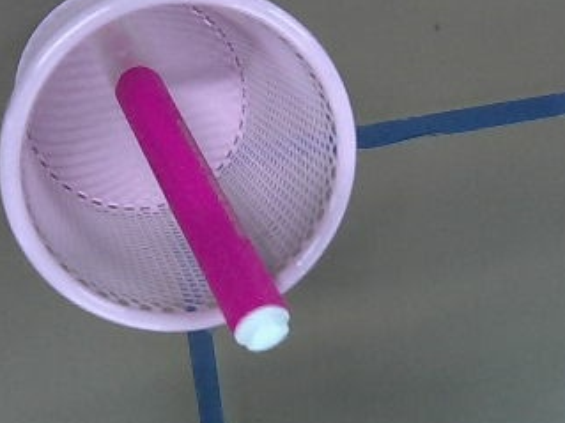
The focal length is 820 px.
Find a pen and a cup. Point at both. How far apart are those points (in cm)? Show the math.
Pen: pixel (197, 207), depth ≈ 22.3 cm
Cup: pixel (66, 264), depth ≈ 21.2 cm
Offset across the image ≈ 3.6 cm
Depth offset = 22.3 - 21.2 = 1.1 cm
Straight-line distance = √(offset across the image² + depth offset²) = √(3.6² + 1.1²) = 3.8 cm
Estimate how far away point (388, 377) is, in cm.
36.9
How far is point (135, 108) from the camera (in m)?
0.252
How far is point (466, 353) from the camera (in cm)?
37.8
